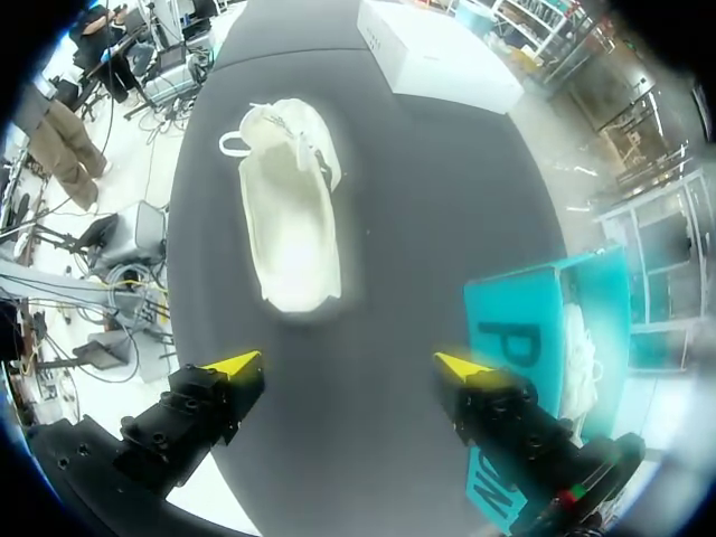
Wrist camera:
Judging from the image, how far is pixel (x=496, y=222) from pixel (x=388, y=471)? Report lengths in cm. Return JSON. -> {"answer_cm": 41.5}
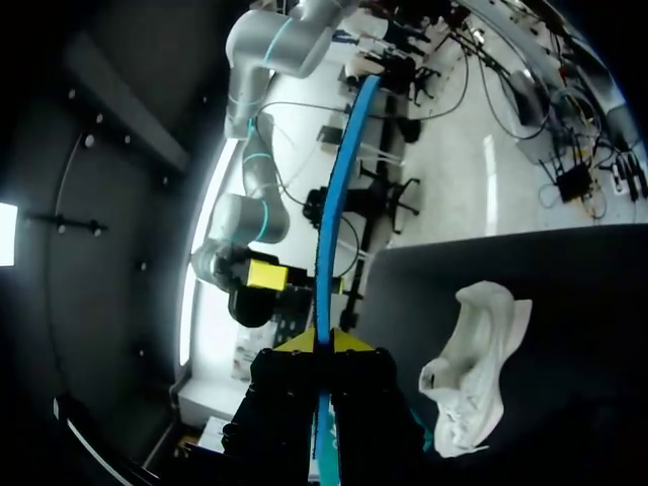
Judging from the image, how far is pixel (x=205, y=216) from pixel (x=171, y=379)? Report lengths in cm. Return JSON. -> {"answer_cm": 284.7}
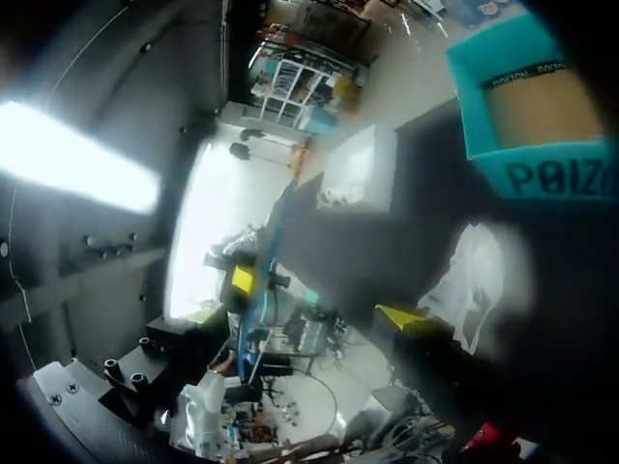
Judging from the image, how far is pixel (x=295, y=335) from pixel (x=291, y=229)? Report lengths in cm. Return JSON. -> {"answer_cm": 120.8}
